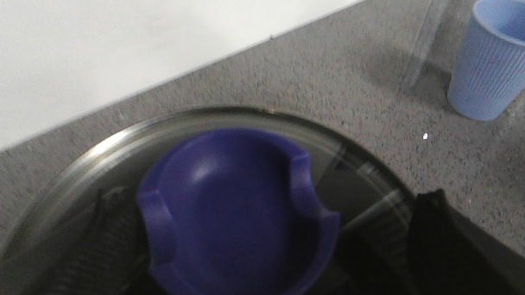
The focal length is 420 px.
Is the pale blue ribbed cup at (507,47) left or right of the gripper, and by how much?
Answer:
Right 8 inches
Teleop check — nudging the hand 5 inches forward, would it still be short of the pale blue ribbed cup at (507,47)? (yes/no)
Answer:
Yes
